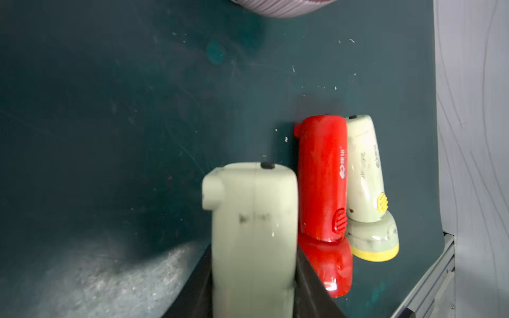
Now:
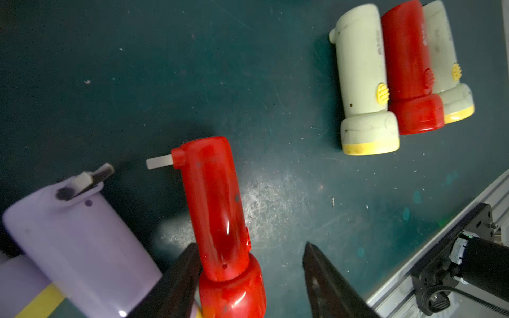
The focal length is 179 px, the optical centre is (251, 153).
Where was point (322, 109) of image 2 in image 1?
[201, 247]
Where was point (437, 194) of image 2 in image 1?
[360, 317]
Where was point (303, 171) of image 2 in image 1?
out of view
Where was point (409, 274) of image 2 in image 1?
out of view
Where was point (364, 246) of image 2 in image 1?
out of view
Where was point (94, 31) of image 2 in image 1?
out of view
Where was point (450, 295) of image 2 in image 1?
out of view
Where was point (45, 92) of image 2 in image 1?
out of view
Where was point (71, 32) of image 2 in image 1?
out of view
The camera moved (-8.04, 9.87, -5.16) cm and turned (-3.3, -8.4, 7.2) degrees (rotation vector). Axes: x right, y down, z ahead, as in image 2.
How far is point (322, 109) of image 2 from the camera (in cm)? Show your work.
In image 1: (201, 247)
Lens distortion: small, but non-square pixels can throw off triangulation
Depth ~ 18.2 cm
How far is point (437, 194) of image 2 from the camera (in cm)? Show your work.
In image 1: (360, 317)
Lens distortion: small, but non-square pixels can throw off triangulation
Depth ~ 25.4 cm
